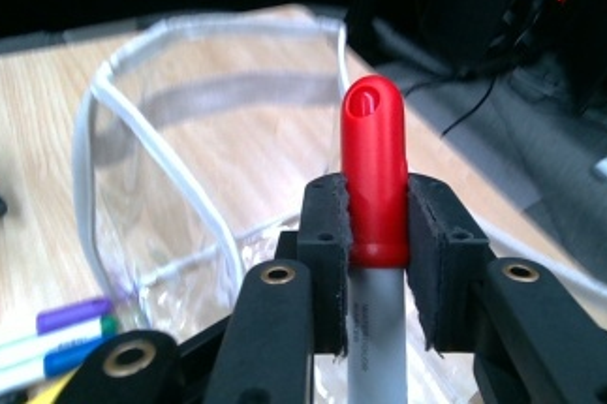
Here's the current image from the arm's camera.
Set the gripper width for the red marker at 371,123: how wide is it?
1.6 centimetres
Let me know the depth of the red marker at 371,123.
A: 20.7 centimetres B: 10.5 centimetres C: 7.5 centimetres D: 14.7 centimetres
B: 10.5 centimetres
